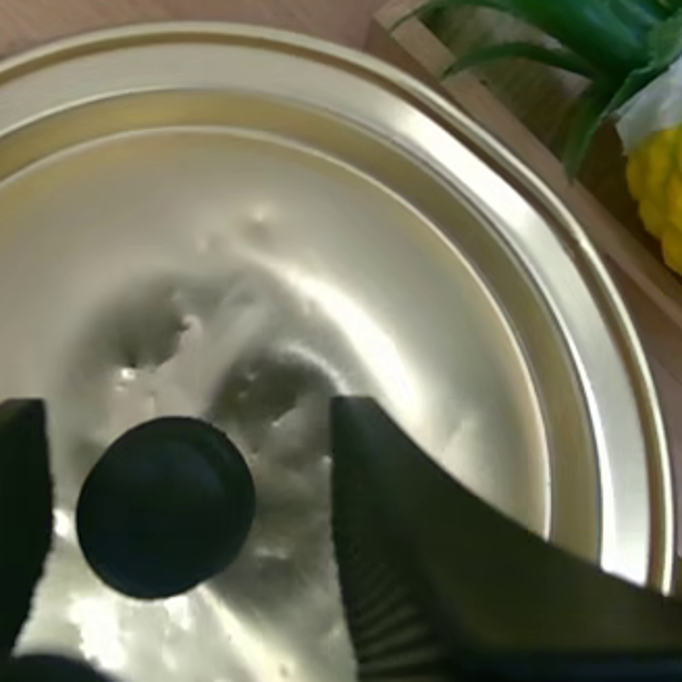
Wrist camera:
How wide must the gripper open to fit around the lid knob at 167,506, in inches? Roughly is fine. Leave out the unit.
1
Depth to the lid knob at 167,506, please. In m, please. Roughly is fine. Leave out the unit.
0.12
